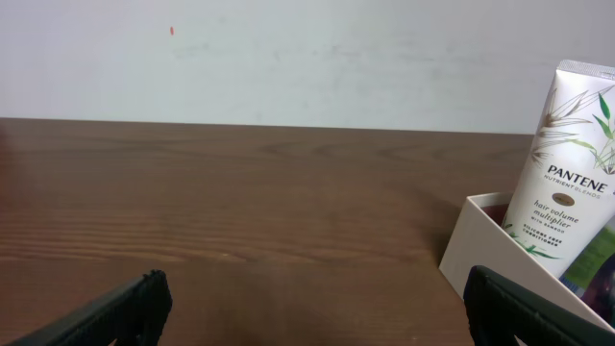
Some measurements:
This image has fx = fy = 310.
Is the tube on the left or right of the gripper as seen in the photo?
right
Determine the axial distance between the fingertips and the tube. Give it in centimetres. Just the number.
11.4
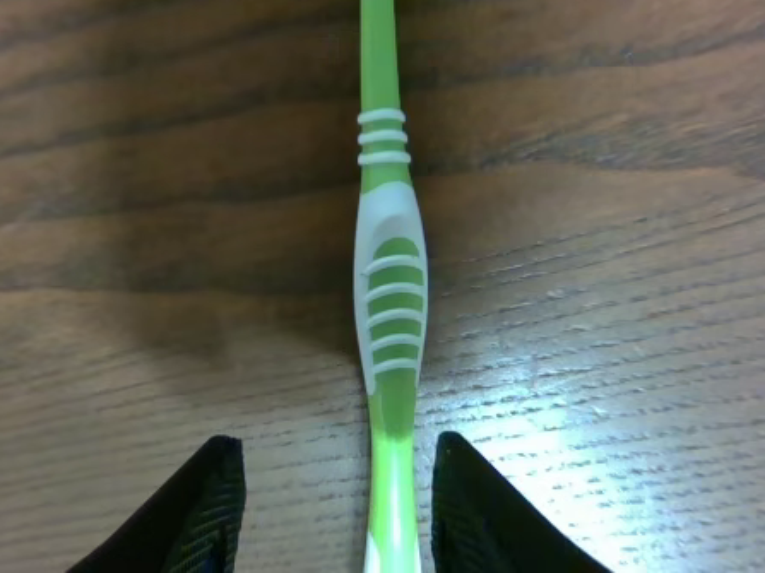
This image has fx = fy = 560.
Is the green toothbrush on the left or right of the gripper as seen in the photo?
right
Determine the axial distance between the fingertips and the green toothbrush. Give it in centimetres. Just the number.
1.6
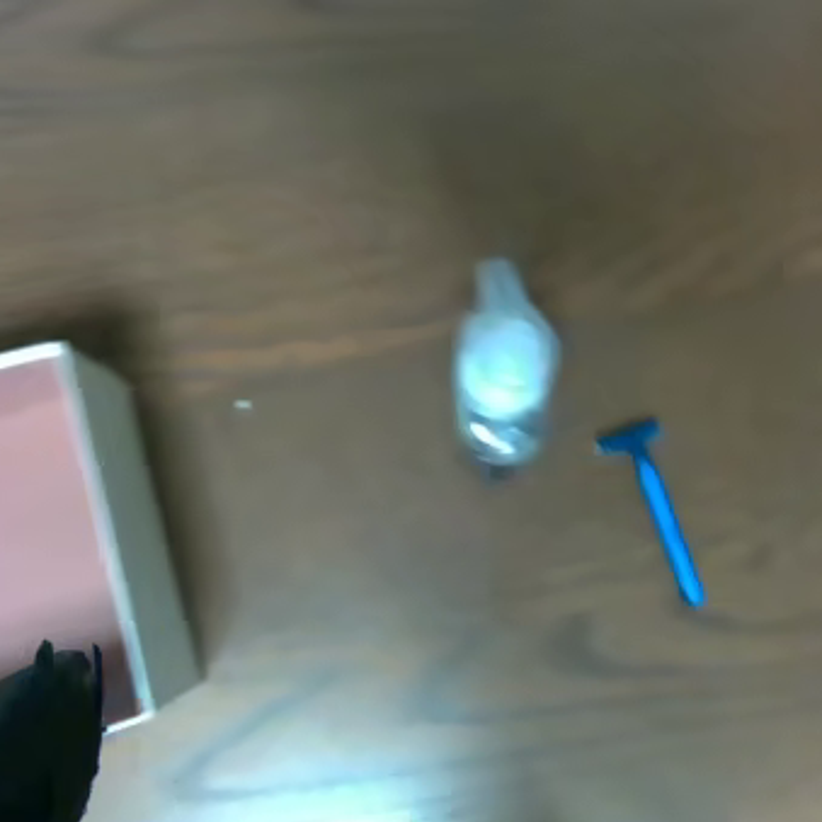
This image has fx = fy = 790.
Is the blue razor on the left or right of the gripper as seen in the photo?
right
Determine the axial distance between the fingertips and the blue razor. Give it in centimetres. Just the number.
37.3
